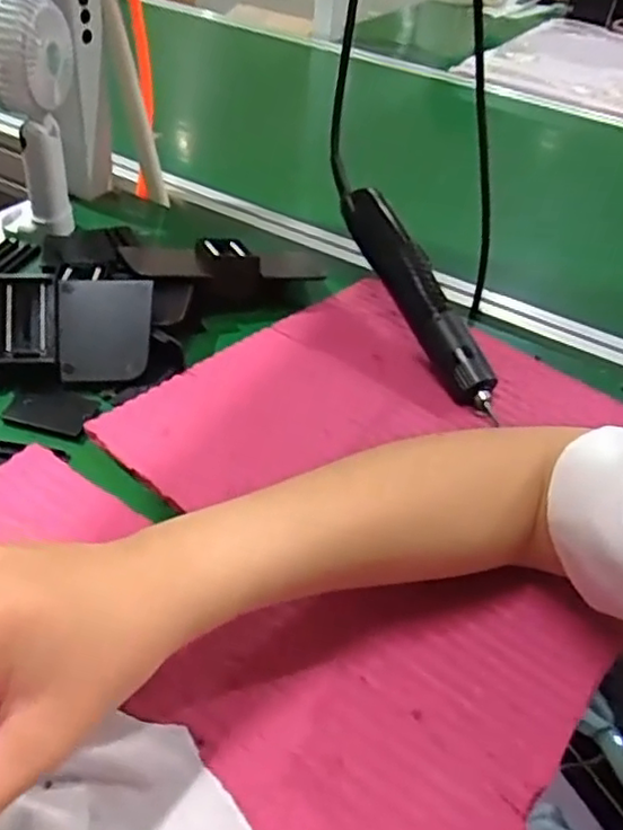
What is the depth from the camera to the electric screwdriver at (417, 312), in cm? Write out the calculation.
Opposite edges: (353, 190), (491, 418)
Real size parallel to the image plane ≈ 20.2 cm
Size in pixels = √((491 − 353)² + (418 − 190)²) = 267 px
Focal length ≈ 730 px
Distance = focal length × real size / size in pixels = 730 × 20.2 / 267 = 55.2 cm
